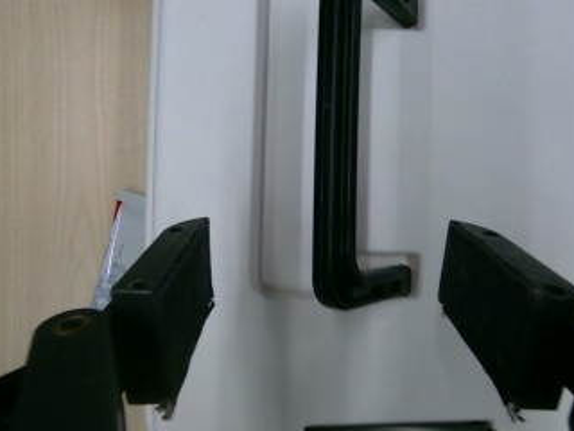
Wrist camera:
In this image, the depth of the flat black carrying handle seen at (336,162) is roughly 12.3 cm.
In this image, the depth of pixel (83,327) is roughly 6.2 cm.
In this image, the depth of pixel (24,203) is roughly 26.0 cm.
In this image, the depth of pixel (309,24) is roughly 13.7 cm.
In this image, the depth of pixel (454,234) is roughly 9.3 cm.
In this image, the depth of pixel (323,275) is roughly 11.8 cm.
